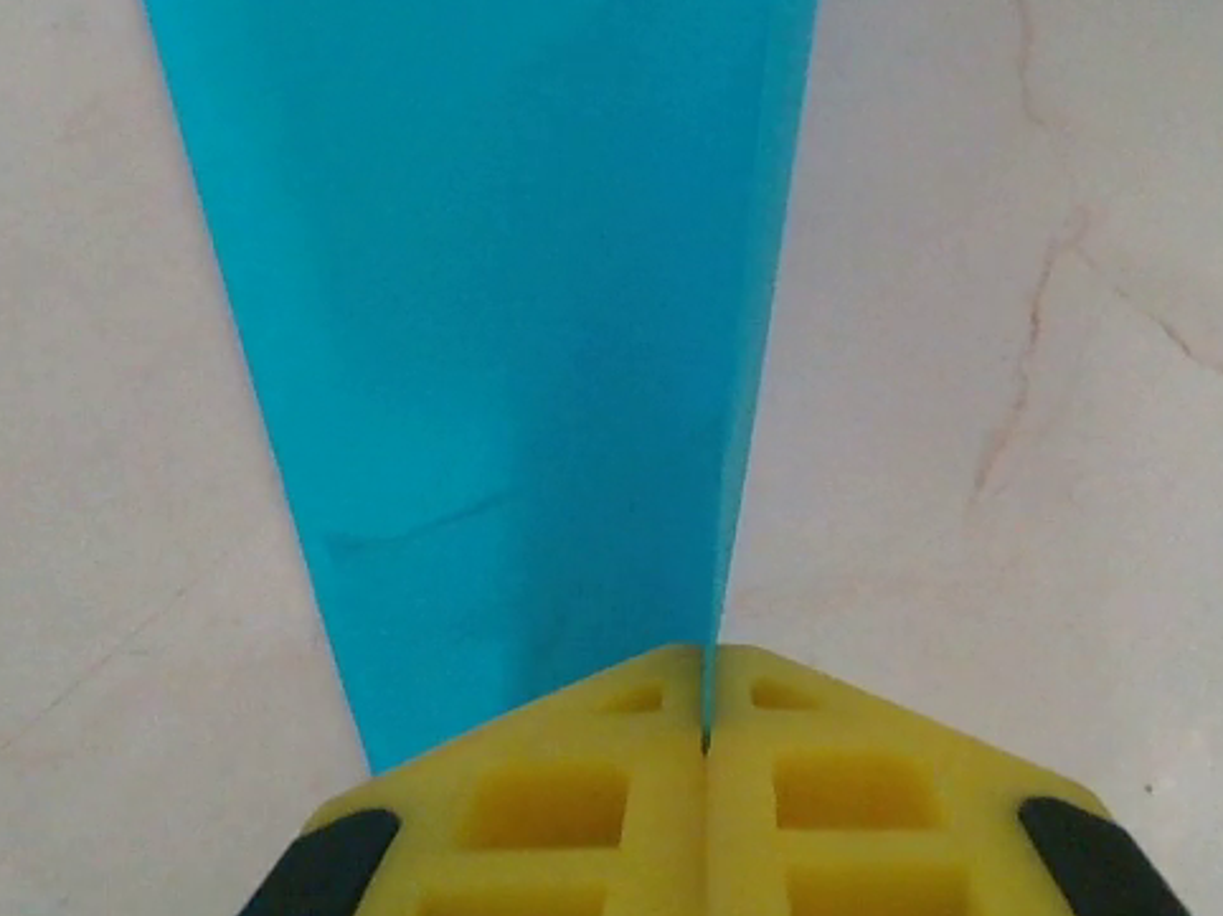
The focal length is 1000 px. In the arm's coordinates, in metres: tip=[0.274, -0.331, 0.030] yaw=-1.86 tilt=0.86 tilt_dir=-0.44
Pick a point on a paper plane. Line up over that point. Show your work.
Paper plane: pixel (488, 229)
Where the gripper would land: (685, 706)
Gap right in the image ≈ -0.024 m
Gap up in the image ≈ 0.053 m
Image right, in the arm's axes = (cos(yaw), sin(yaw)) = (cos(-1.86), sin(-1.86)) = (-0.285, -0.958)
Image up, in the arm's axes = (-sin(yaw), cos(yaw)) = (0.958, -0.285)
Move = gap right * image right + gap up * image up = -0.024 * (-0.285, -0.958) + 0.053 * (0.958, -0.285) = (0.058, 0.008) m
New position = tip + move = (0.274, -0.331) + (0.058, 0.008) = (0.332, -0.323) m
Length of the move = sqrt(0.058^2 + 0.008^2) = 0.059 m
Already lined up (within 0.02 m)? 0.059 >= 0.02, so no
